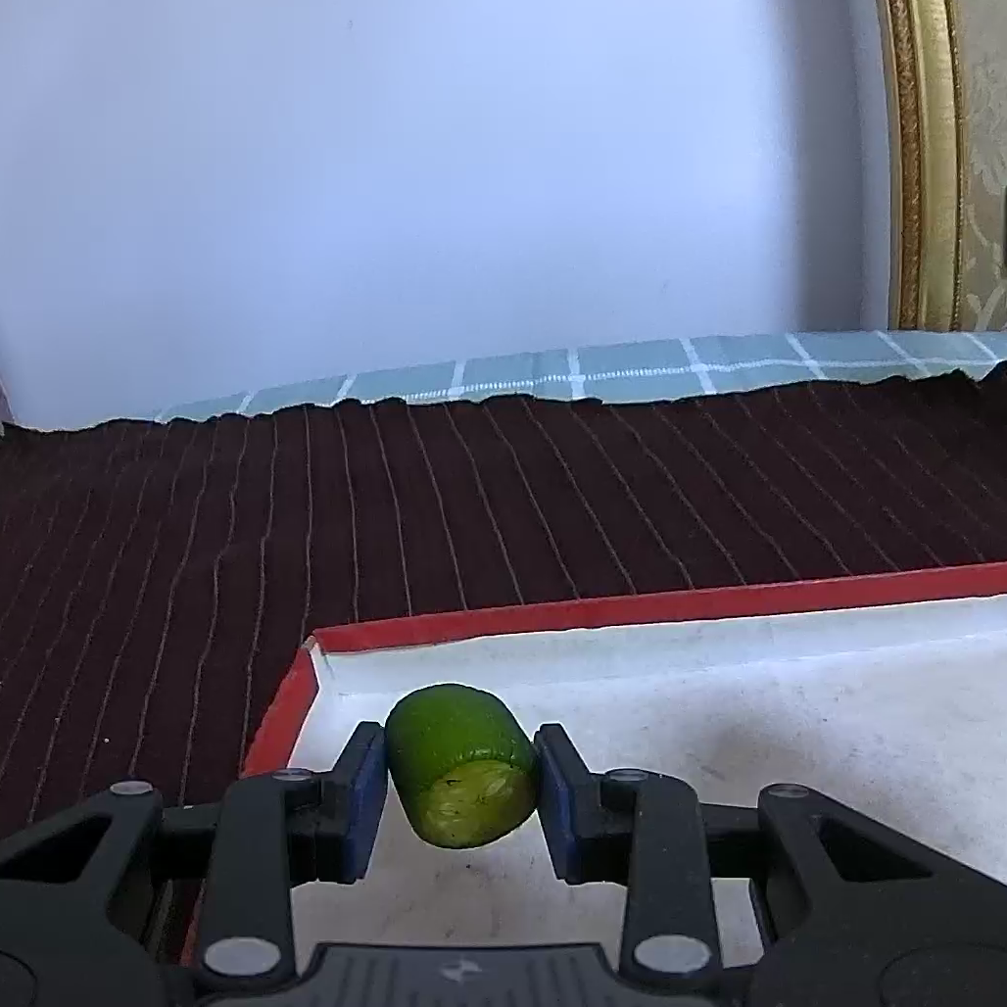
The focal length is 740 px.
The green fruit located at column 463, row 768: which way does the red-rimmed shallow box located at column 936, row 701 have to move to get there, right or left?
left
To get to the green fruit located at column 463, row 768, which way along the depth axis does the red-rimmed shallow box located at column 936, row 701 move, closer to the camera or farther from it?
closer
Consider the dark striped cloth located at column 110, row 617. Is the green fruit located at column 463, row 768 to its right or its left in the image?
right
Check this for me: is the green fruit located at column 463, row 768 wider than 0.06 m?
nope
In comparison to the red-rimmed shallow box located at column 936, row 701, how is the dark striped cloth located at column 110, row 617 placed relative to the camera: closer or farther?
farther
